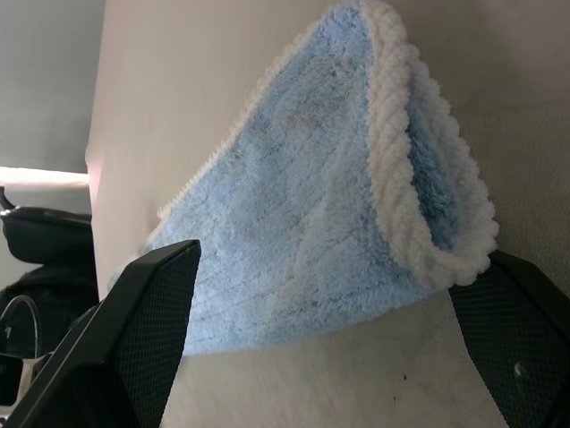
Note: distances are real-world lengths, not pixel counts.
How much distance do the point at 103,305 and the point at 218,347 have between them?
0.413 feet

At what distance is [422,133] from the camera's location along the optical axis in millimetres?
78

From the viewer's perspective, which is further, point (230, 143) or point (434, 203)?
point (230, 143)

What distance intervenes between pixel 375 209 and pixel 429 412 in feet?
0.20

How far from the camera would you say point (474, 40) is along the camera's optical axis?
0.288 ft

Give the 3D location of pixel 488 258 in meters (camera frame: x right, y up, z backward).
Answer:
(0.042, -0.009, -0.073)

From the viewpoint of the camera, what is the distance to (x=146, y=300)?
0.07 meters

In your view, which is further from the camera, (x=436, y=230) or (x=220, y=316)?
(x=220, y=316)

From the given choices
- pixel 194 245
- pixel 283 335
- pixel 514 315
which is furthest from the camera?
pixel 283 335

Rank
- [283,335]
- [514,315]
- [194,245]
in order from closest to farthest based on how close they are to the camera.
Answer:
[514,315], [194,245], [283,335]

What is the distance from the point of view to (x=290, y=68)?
4.71 inches

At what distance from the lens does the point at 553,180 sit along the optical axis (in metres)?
0.08

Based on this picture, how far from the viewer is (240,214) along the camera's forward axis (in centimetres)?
15.0

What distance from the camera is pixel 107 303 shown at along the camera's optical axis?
0.06 m

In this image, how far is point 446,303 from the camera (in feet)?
0.29

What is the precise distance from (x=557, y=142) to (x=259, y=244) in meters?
0.10

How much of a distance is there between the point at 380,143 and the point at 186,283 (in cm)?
5.9

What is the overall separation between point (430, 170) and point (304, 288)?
54mm

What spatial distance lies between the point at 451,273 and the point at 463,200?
1.7 centimetres

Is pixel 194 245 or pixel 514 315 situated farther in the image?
pixel 194 245

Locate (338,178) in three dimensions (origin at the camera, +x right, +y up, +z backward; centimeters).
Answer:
(1.5, 1.0, -9.6)

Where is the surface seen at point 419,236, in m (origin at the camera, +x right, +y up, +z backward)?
(0.026, -0.004, -0.069)

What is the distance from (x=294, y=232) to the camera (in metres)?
0.12
